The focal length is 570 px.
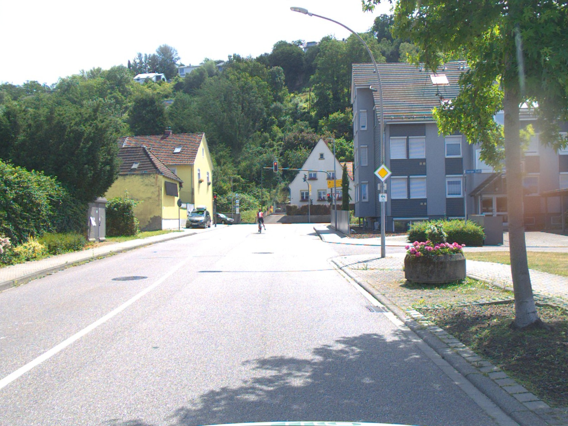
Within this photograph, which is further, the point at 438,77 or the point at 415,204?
the point at 415,204

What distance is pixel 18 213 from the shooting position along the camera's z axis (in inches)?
758

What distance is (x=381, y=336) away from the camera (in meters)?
7.04

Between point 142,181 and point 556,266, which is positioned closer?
point 556,266

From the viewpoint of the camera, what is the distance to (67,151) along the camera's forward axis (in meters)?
24.1

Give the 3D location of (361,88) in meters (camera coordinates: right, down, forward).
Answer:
(5.95, -9.07, 43.64)

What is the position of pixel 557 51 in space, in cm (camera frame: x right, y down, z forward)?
(279, -157, 583)

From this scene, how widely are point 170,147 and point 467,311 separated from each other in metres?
56.1

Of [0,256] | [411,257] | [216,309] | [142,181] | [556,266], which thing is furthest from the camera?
[142,181]

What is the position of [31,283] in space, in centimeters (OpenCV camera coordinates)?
(-620, 165, 1413)

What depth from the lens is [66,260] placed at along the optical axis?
19.8 m

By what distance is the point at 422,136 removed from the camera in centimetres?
3957

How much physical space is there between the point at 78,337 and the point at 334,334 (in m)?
3.20

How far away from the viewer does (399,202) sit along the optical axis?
130 ft

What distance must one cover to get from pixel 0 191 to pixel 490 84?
50.3 ft

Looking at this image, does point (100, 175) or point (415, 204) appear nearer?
point (100, 175)

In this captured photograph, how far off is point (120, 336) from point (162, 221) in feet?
137

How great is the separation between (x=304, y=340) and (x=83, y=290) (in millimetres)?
6739

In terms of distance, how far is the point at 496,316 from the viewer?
25.4ft

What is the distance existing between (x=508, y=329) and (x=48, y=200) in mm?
19264

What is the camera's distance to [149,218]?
159 ft

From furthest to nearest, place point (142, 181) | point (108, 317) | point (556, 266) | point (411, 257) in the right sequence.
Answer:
point (142, 181)
point (556, 266)
point (411, 257)
point (108, 317)

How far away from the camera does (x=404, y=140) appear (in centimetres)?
3977
